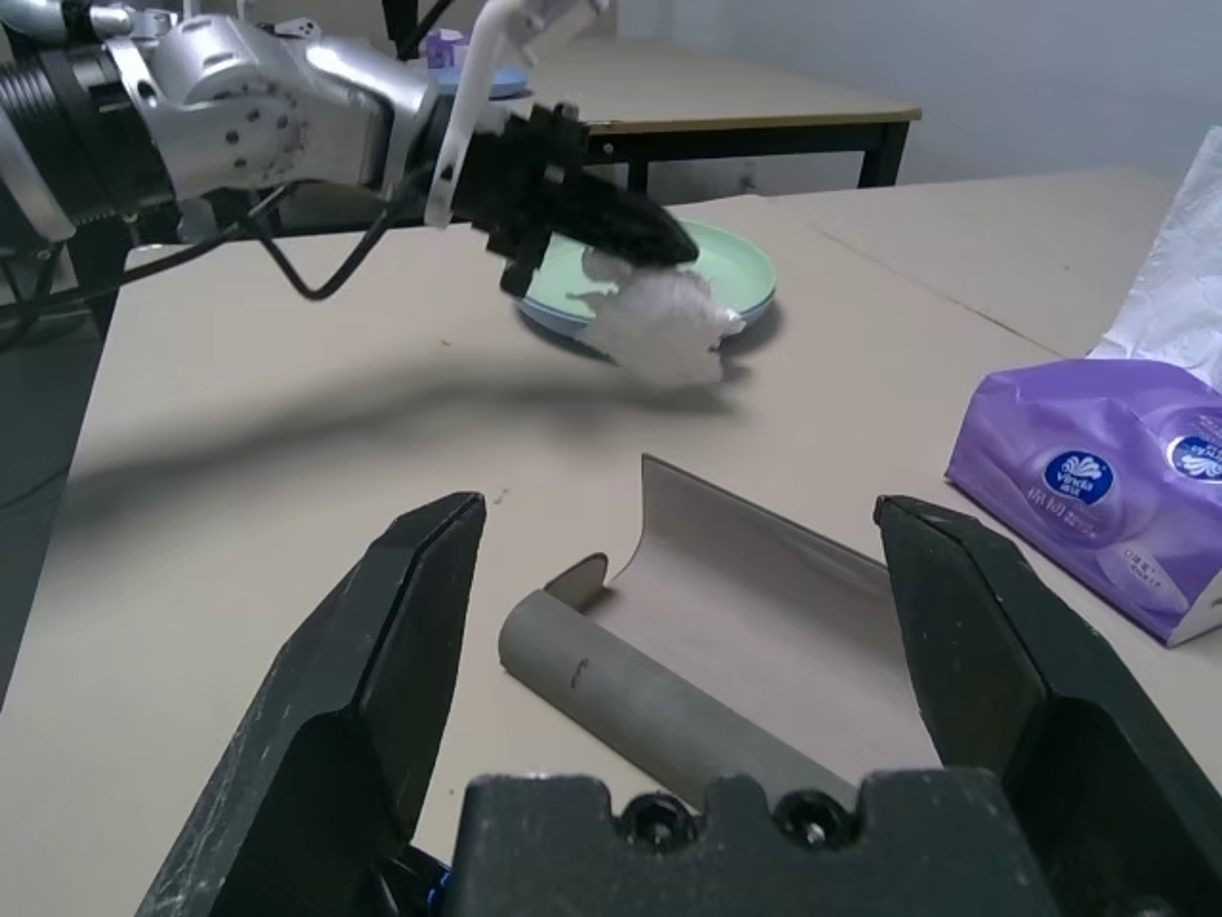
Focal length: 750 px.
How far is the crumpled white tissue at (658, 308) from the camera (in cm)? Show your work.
Actual size ≈ 6.4 cm
Endpoints: (645, 382), (666, 268)
Apparent size = √((666 − 645)² + (382 − 268)²) = 116 px
Distance from the camera = focal length × actual size / apparent size = 750 × 6.4 / 116 = 41.4 cm
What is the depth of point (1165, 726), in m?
0.071
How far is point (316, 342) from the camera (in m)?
0.465
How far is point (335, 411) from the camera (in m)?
0.400
